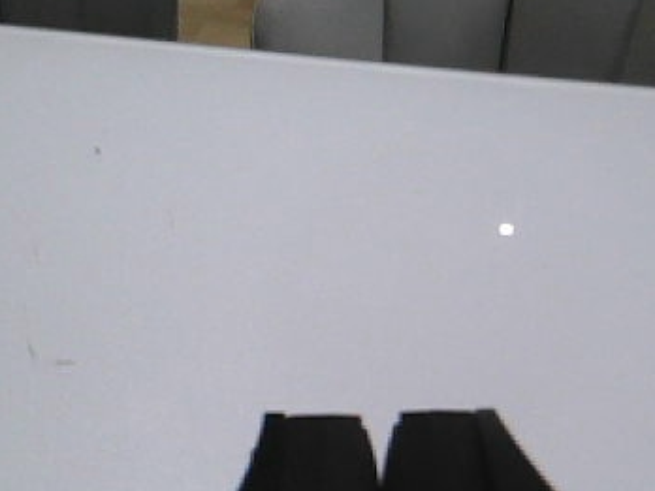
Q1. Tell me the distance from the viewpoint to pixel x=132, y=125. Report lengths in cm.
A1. Around 71.7 centimeters.

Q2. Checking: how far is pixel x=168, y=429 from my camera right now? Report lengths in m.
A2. Around 0.488 meters.

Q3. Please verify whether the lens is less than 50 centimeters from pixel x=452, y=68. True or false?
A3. False.

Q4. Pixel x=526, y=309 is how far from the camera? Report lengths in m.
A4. Around 0.563 meters.

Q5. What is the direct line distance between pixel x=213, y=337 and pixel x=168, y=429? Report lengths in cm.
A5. Around 6.9 centimeters.

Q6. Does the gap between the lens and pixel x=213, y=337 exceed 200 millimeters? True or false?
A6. True.

